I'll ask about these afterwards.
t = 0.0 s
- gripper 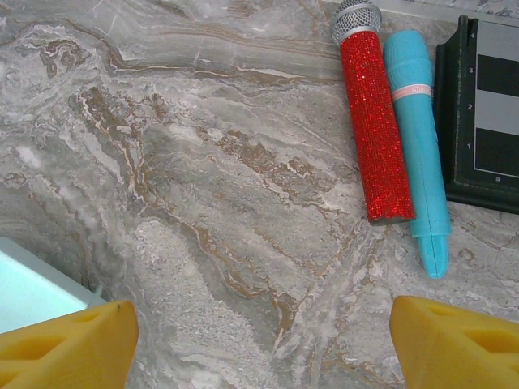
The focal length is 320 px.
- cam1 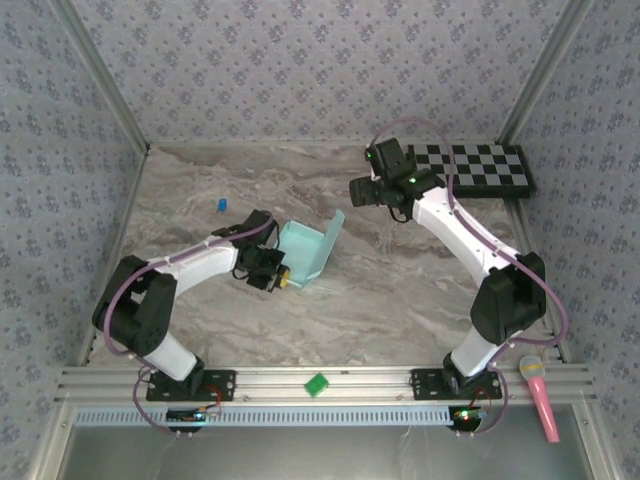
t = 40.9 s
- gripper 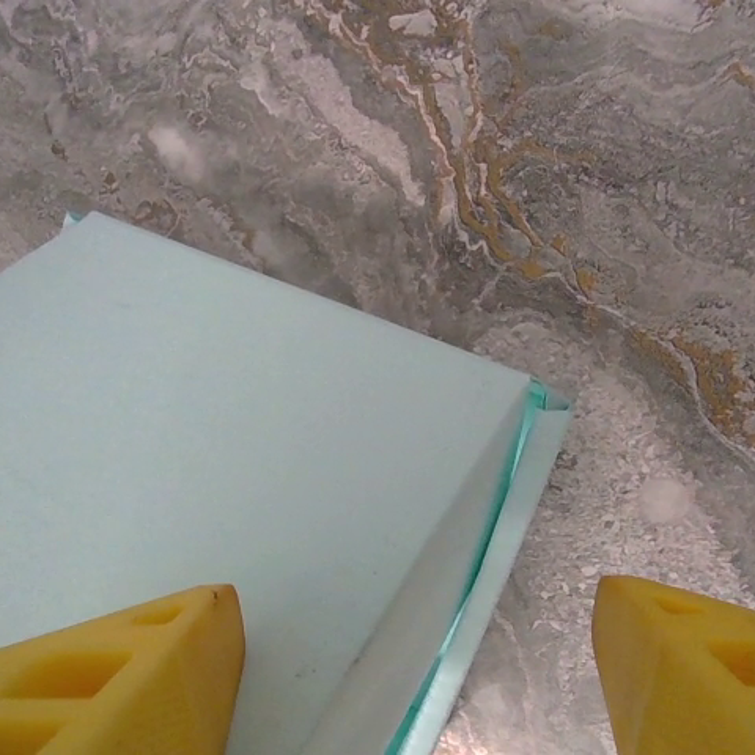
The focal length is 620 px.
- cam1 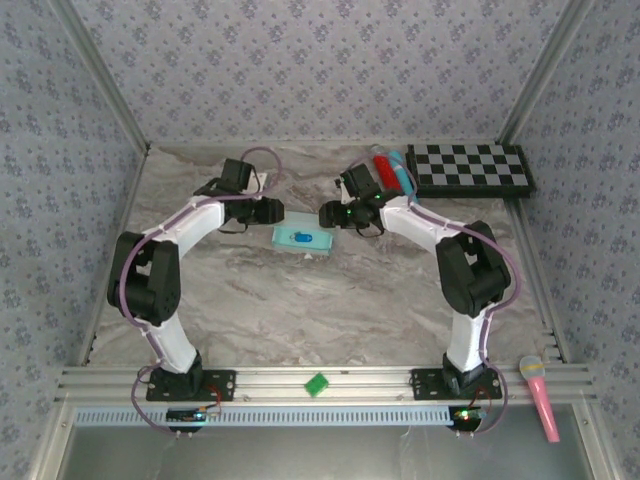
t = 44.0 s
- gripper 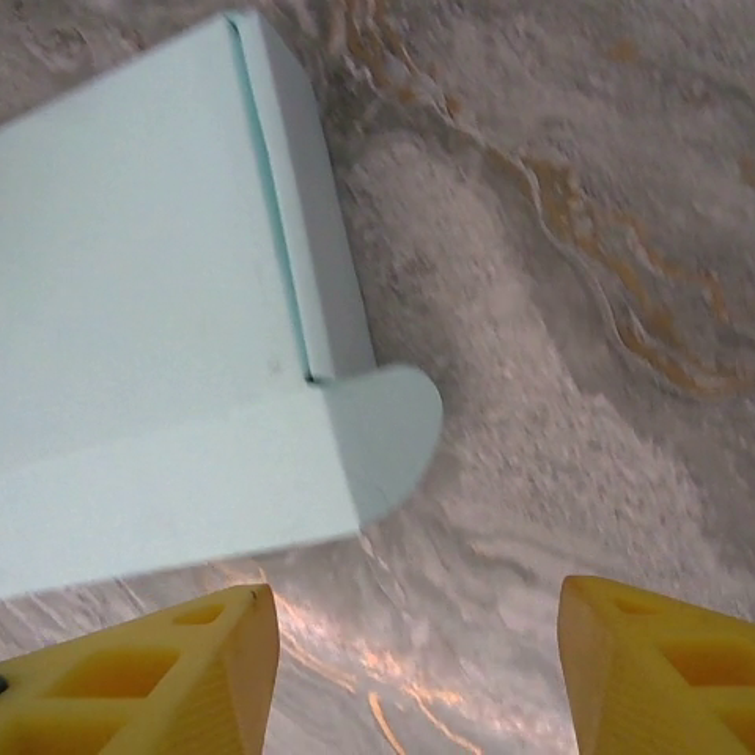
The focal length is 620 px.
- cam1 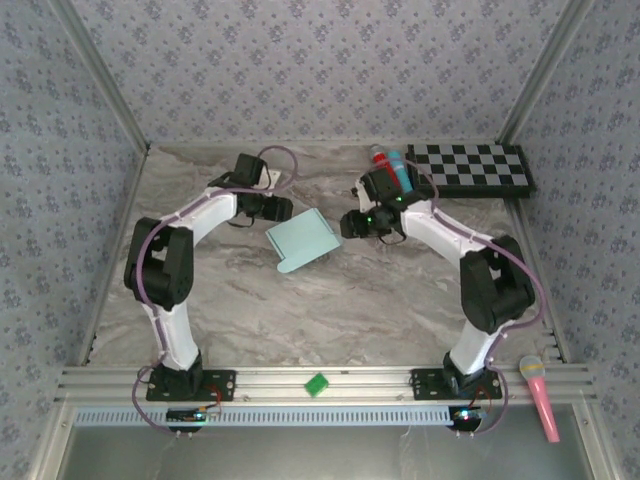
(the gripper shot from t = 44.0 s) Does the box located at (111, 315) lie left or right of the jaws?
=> I'm going with left.
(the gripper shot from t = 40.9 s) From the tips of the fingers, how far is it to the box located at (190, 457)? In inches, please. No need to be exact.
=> Around 2 inches, I'd say.
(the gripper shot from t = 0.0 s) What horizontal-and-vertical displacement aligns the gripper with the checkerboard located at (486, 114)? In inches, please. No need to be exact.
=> Just 8 inches to the right and 1 inch up.
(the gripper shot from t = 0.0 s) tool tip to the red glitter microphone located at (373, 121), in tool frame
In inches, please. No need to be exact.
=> Should be 4 inches to the right, 0 inches up and 9 inches forward.
